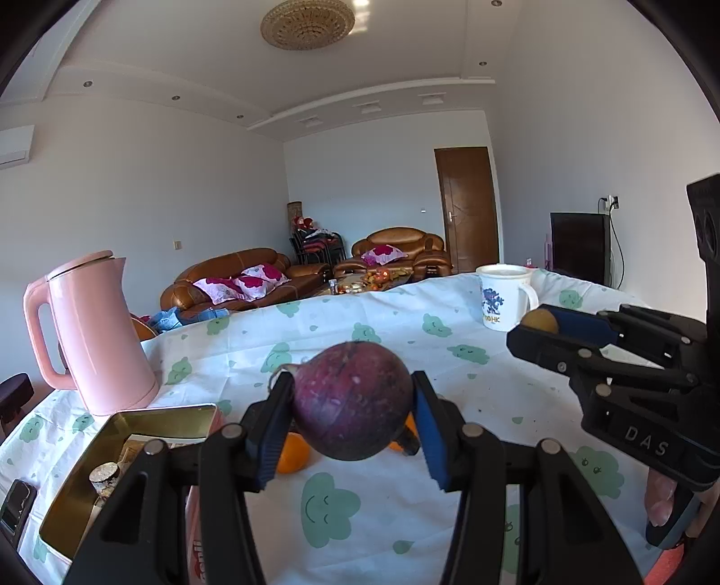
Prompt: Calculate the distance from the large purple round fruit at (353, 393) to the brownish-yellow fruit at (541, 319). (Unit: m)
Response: 0.114 meters

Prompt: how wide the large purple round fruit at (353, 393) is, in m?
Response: 0.044 meters

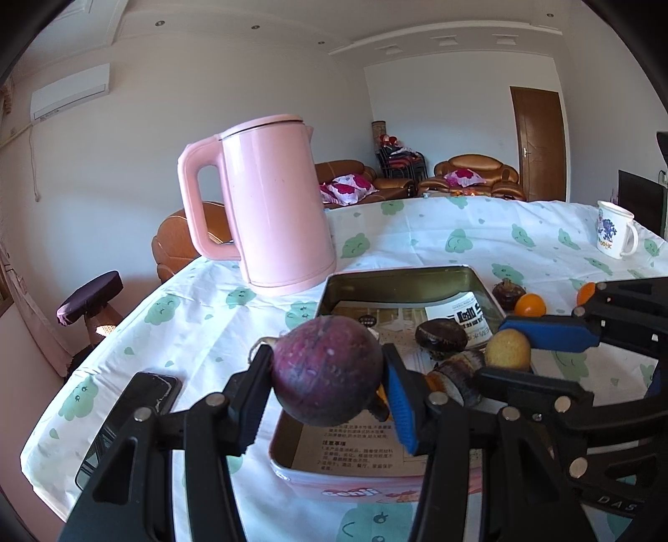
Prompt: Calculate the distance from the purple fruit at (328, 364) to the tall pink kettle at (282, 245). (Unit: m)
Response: 0.245 meters

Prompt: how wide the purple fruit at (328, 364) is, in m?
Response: 0.044 meters

